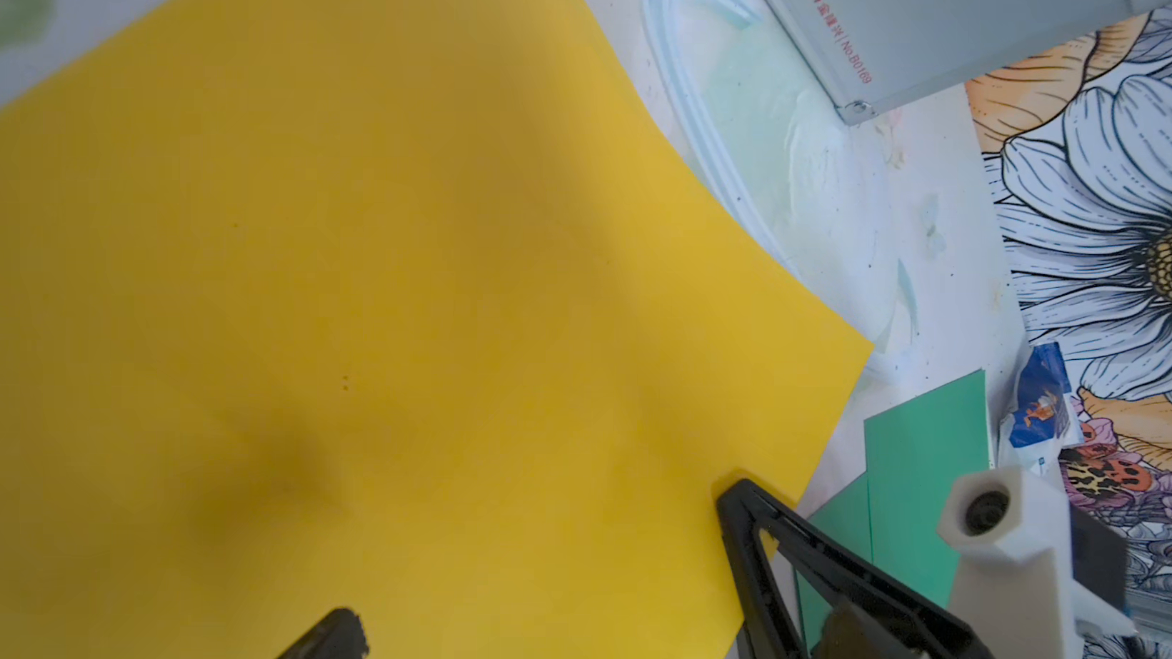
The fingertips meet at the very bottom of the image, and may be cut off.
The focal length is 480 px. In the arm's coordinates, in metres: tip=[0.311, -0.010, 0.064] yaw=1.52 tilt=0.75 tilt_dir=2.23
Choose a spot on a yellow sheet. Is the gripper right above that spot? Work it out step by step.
Yellow sheet: pixel (364, 336)
Where the gripper would land: (490, 548)
Error right in the picture: about -0.033 m
Error up in the picture: about 0.057 m
Picture right, in the arm's axes = (cos(yaw), sin(yaw)) = (cos(1.52), sin(1.52)) = (0.051, 0.999)
Picture up, in the arm's axes = (-sin(yaw), cos(yaw)) = (-0.999, 0.051)
Move = error right * picture right + error up * picture up = -0.033 * (0.051, 0.999) + 0.057 * (-0.999, 0.051) = (-0.059, -0.030) m
New position = tip + move = (0.311, -0.010) + (-0.059, -0.030) = (0.252, -0.040) m
Length of the move = sqrt((-0.059)^2 + (-0.030)^2) = 0.066 m
Lined up (within 0.02 m)? 0.066 >= 0.02, so no
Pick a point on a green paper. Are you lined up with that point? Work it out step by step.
Green paper: pixel (925, 440)
Where the gripper would land: (490, 548)
Error right in the picture: about 0.323 m
Error up in the picture: about -0.002 m
Picture right, in the arm's axes = (cos(yaw), sin(yaw)) = (cos(1.52), sin(1.52)) = (0.051, 0.999)
Picture up, in the arm's axes = (-sin(yaw), cos(yaw)) = (-0.999, 0.051)
Move = error right * picture right + error up * picture up = 0.323 * (0.051, 0.999) + (-0.002) * (-0.999, 0.051) = (0.018, 0.323) m
New position = tip + move = (0.311, -0.010) + (0.018, 0.323) = (0.329, 0.313) m
Length of the move = sqrt(0.018^2 + 0.323^2) = 0.324 m
Lined up (within 0.02 m)? 0.324 >= 0.02, so no
